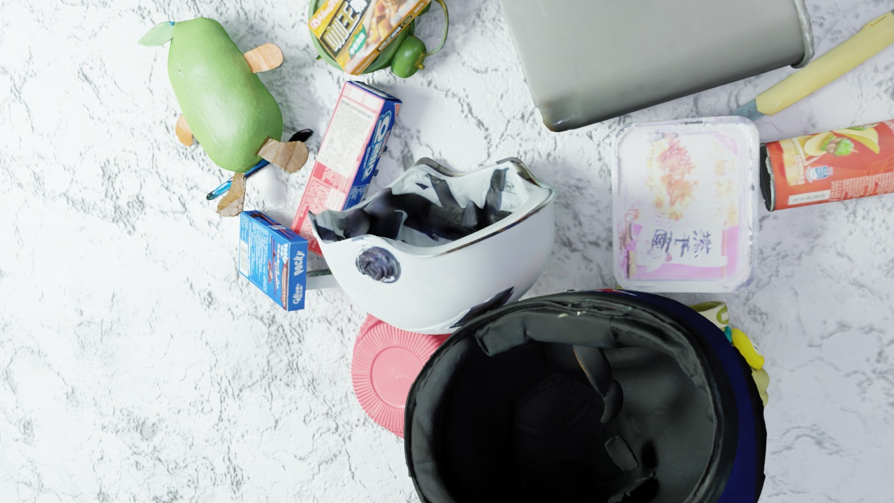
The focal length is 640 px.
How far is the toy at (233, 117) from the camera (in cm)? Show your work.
Opposite edges: (158, 23), (237, 215)
Actual size ≈ 25.2 cm
Size in pixels = √((237 − 158)² + (215 − 23)²) = 208 px
Depth = focal length × actual size ÷ size in pixels = 640 × 25.2 ÷ 208 = 77.5 cm
